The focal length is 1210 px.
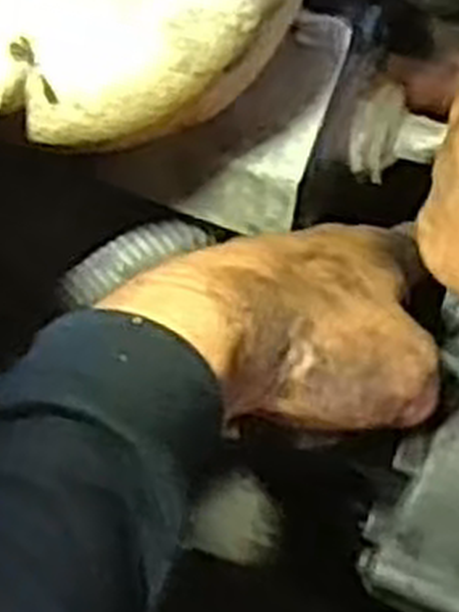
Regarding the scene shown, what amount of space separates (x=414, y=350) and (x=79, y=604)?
0.475ft

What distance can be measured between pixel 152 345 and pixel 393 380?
8.8 cm

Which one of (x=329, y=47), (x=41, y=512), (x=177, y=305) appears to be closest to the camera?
(x=41, y=512)

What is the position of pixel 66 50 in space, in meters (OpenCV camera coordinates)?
(-0.050, -0.079, 0.366)

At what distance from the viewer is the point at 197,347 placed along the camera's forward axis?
346mm

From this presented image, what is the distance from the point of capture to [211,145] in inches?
16.33

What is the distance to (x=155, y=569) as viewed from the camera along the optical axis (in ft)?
1.052

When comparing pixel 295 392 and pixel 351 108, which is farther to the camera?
pixel 351 108

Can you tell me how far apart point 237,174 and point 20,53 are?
92 mm

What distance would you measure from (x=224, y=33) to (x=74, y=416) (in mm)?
120

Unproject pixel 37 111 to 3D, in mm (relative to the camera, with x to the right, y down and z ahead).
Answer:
(-60, -61, 375)

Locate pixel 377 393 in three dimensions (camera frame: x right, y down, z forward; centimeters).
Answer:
(4.6, 2.7, 38.8)

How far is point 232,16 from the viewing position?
1.138 ft

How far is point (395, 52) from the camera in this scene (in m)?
0.486

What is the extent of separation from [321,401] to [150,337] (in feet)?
0.224

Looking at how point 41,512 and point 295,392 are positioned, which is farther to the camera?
point 295,392

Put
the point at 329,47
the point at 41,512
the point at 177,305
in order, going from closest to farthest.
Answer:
the point at 41,512 < the point at 177,305 < the point at 329,47

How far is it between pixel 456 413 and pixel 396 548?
5.2cm

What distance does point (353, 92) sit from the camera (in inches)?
16.77

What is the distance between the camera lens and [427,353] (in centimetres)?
39.1

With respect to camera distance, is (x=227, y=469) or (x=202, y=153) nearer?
(x=202, y=153)

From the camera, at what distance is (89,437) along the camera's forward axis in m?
0.312

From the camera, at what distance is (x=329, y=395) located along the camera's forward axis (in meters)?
0.382
